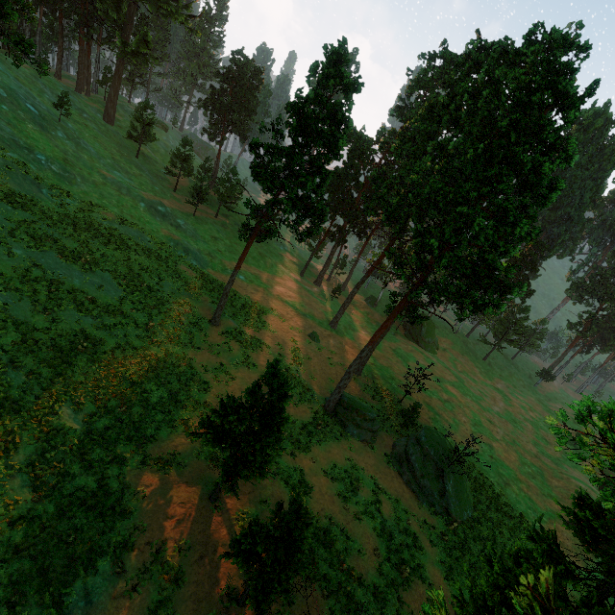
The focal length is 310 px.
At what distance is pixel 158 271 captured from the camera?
3034cm

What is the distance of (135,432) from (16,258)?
563 inches

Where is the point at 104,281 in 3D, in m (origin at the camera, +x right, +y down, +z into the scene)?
(-16.12, -2.10, 24.39)

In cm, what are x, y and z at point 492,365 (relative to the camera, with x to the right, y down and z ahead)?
(3929, 1235, 6531)

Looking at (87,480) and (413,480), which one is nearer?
(87,480)

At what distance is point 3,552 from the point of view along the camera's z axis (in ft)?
35.8

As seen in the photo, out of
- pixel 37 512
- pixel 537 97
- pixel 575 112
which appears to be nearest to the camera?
pixel 37 512

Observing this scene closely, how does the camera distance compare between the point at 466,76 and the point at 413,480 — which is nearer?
the point at 413,480

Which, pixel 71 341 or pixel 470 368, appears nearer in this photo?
pixel 71 341

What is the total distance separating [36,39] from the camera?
58.8 meters

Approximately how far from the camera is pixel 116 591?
38.3ft

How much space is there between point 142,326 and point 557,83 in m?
32.1

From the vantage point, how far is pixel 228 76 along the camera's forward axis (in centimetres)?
5619

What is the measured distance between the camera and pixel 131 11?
47.9 meters

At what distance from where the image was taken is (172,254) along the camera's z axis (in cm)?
3544

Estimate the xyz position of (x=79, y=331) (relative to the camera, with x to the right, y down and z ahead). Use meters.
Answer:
(-14.98, 1.55, 20.19)

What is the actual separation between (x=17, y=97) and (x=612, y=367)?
126094 millimetres

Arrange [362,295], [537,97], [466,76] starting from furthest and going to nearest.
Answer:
[362,295] > [466,76] > [537,97]

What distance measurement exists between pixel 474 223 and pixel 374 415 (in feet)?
59.5

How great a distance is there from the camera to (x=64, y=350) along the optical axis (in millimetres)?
18438

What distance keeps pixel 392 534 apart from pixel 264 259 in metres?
41.4

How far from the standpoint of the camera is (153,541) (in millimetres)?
13656

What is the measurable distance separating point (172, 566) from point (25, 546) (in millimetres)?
5438
